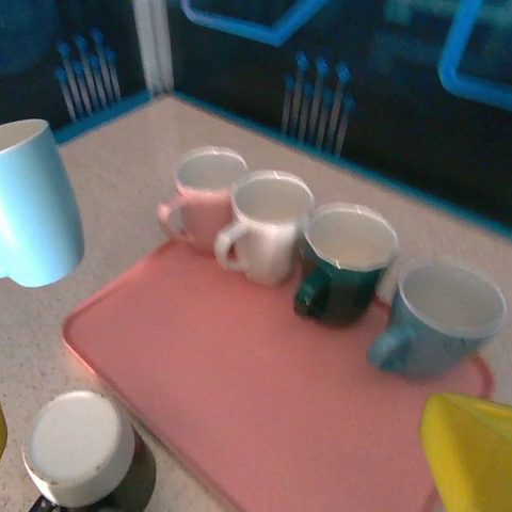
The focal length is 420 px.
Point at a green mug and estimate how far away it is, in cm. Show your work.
Pixel: (349, 245)
Opposite edges: (325, 324), (361, 206)
Apparent size = sqrt((361 - 325)^2 + (324 - 206)^2) = 123 px
Actual size ≈ 12.2 cm
Distance from the camera = focal length * actual size / apparent size = 420 * 12.2 / 123 = 41.7 cm
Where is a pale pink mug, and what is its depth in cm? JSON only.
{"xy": [207, 173], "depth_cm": 49.2}
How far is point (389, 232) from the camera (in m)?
0.385
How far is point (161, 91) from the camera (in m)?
0.907
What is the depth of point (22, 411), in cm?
40.4
